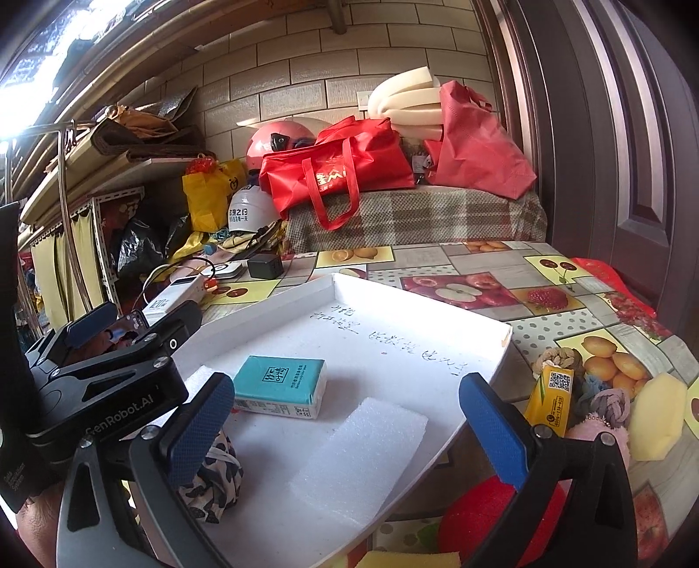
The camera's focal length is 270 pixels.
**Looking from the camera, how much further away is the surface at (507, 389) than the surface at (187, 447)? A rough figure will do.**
129 millimetres.

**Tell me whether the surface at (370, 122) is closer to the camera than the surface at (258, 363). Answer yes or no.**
No.

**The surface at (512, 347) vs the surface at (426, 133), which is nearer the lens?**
The surface at (512, 347).

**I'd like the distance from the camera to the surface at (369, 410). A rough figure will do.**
173 millimetres.

